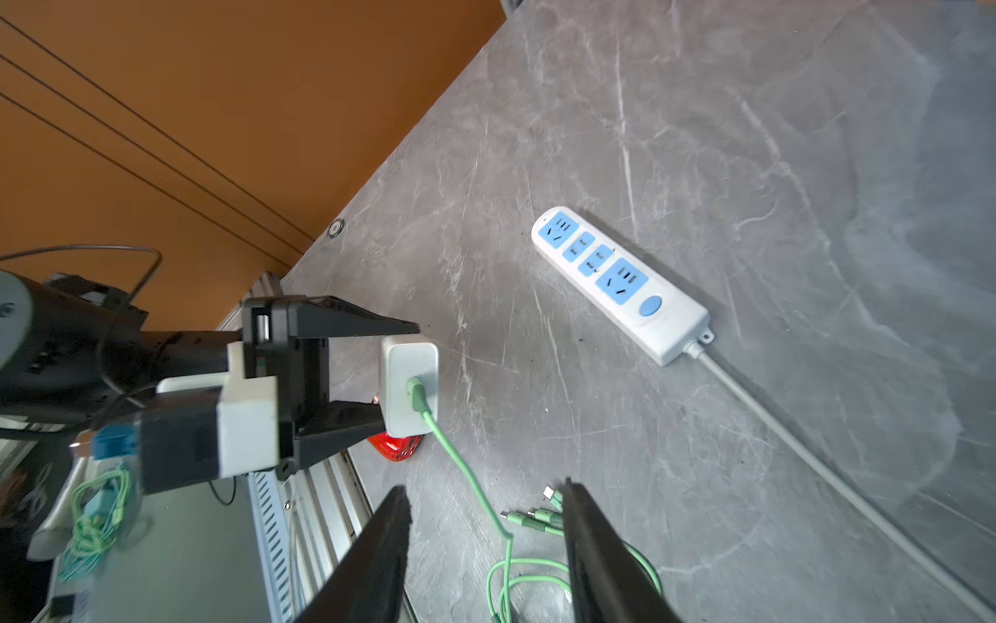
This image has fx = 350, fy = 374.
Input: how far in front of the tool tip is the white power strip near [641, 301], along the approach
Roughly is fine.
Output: About 8 inches.
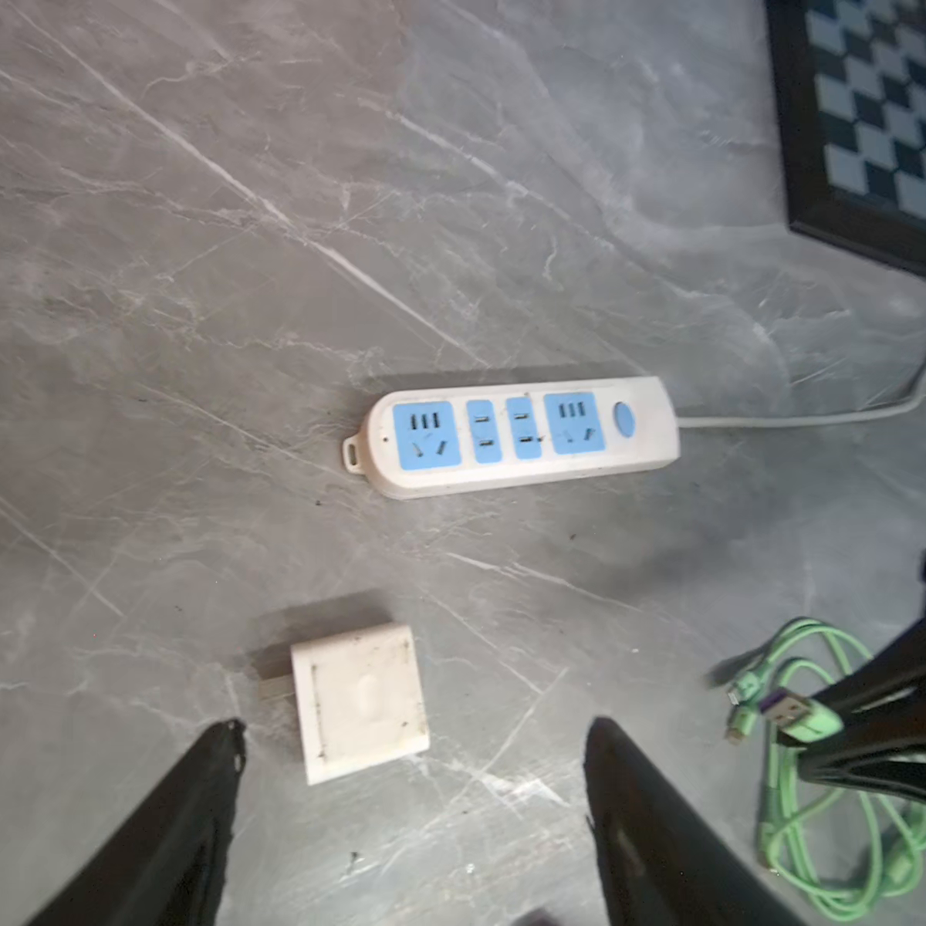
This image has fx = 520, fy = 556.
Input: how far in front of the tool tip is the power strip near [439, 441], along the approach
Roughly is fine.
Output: About 7 inches.
